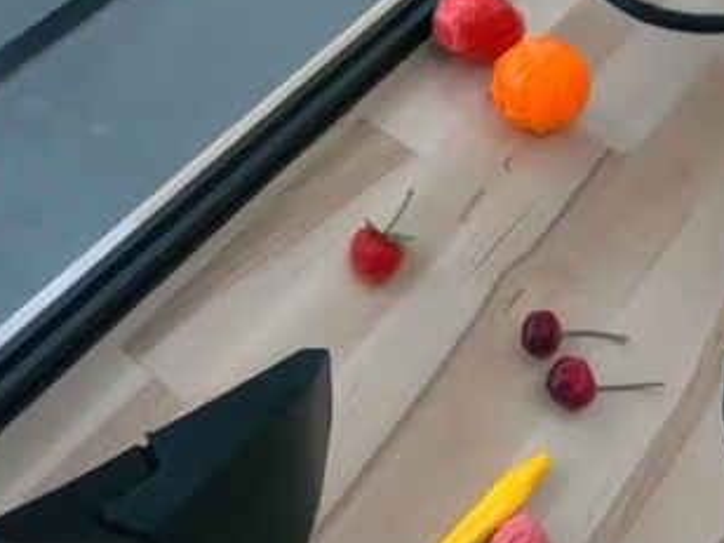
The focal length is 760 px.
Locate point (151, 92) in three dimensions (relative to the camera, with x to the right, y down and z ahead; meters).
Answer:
(-0.410, -0.355, 1.562)

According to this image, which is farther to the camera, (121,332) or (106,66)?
(106,66)

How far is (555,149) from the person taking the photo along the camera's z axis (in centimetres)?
40.3

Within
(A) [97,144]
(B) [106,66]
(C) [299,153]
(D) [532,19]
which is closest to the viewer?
(C) [299,153]

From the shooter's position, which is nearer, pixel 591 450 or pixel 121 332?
pixel 591 450

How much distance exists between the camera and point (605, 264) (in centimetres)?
36.8

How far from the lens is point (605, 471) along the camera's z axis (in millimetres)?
323

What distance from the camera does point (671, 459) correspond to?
32.2 cm

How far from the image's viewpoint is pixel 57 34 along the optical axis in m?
1.67

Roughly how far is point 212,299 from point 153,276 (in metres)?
0.03

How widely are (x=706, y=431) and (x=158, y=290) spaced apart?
0.867ft

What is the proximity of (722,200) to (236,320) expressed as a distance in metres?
0.26

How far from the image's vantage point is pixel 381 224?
0.39 metres

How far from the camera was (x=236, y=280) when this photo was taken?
381 millimetres

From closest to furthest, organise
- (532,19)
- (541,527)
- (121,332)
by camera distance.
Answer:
(541,527), (121,332), (532,19)

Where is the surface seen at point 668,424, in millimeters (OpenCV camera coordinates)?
(138, 69, 329)

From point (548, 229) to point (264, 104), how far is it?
169 mm

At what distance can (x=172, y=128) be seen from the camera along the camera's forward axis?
1512 millimetres

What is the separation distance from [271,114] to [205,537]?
361mm

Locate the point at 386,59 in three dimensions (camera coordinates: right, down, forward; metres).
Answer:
(0.015, -0.120, 0.431)

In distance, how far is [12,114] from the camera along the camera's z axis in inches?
61.73

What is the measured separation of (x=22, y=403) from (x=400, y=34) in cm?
26.6

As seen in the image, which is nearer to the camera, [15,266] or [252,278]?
[252,278]
